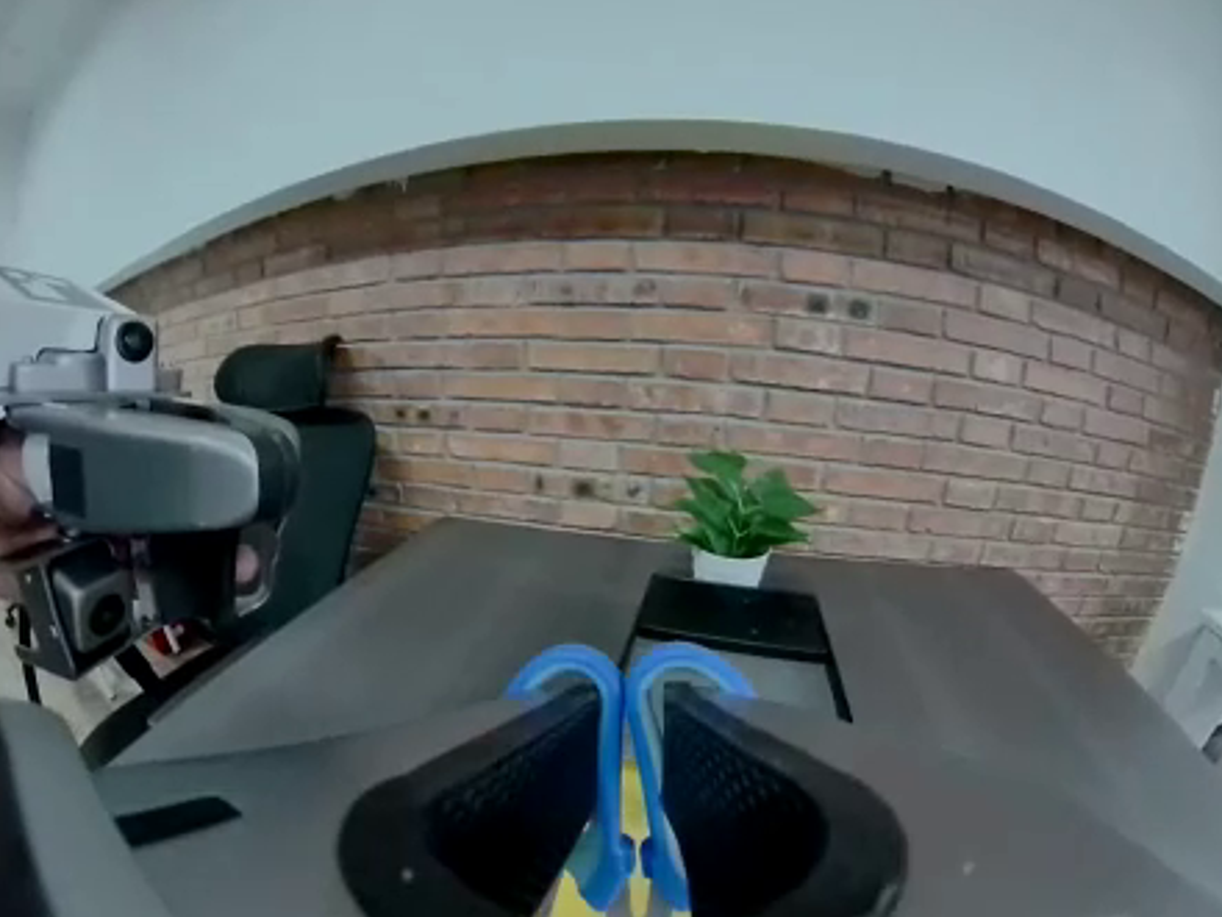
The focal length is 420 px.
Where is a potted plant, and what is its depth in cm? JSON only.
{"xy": [737, 515], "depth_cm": 50.9}
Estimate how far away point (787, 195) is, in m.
0.576
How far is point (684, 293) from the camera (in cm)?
65.2
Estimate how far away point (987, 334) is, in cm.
57.6
